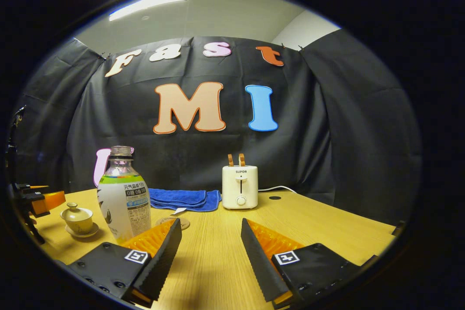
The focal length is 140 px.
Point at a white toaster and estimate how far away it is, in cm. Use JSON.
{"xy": [240, 183], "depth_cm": 45.9}
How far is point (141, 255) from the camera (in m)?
0.063
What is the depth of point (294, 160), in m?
0.778
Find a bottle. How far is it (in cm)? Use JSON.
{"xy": [124, 199], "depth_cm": 11.5}
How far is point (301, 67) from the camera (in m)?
0.786
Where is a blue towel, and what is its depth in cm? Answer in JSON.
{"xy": [213, 199], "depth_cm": 59.0}
